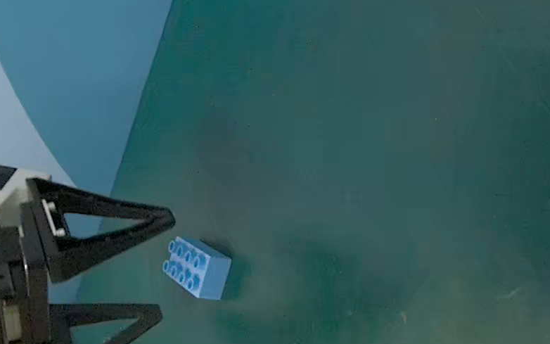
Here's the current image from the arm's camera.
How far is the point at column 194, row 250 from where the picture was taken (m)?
The depth is 0.410 meters.

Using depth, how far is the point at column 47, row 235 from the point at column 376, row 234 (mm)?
About 179 millimeters apart.

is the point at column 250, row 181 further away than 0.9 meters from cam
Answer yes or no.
no

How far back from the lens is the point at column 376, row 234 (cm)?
I'd estimate 28.0 centimeters.

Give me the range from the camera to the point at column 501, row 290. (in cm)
20.2 centimeters or so.

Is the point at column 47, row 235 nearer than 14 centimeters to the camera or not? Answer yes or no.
no

